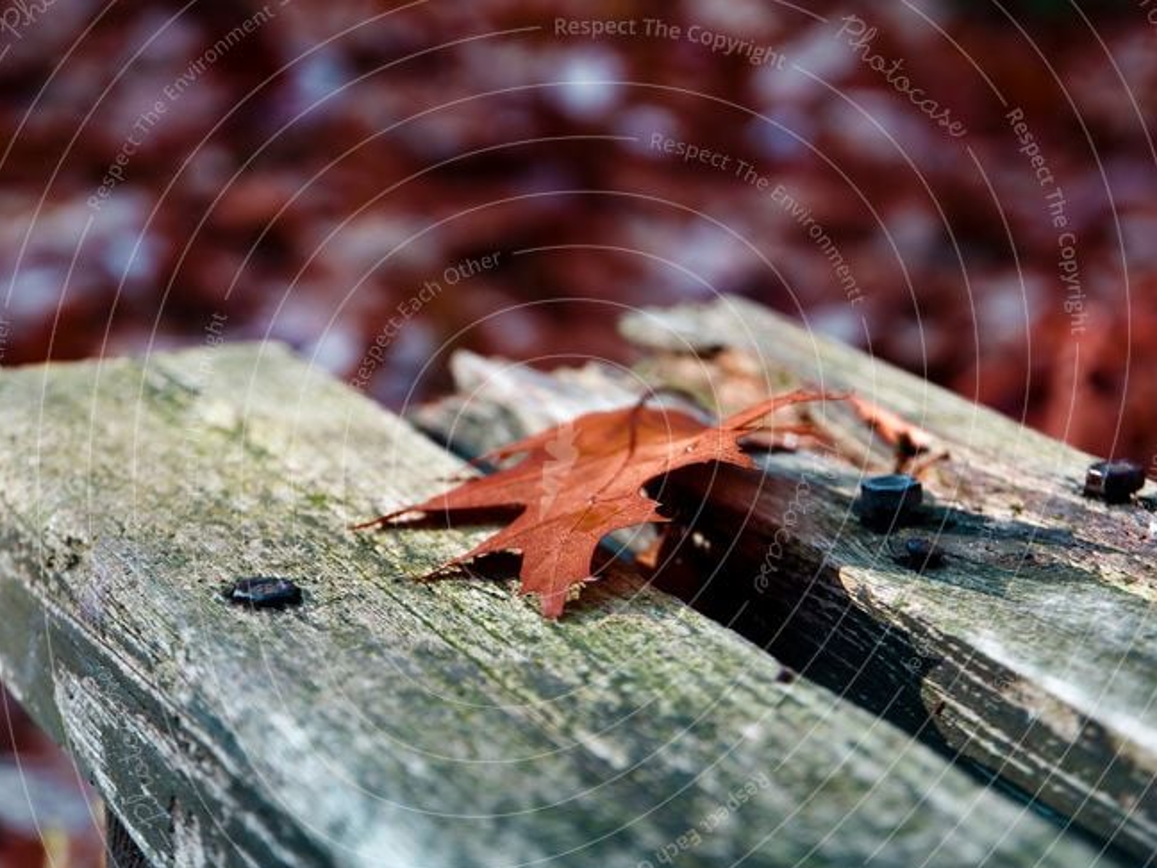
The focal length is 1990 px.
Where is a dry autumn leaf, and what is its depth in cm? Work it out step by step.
Position in the image: (591, 484)
Edges: (366, 524), (827, 395)
Span in the image = √((827 − 366)² + (524 − 395)²) = 479 px
Real span ≈ 11.0 cm
Distance = focal length × real span ÷ span in the image = 1990 × 11.0 ÷ 479 = 45.7 cm
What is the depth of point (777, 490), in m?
0.467
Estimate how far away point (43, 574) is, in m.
0.446
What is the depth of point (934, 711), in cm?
39.2
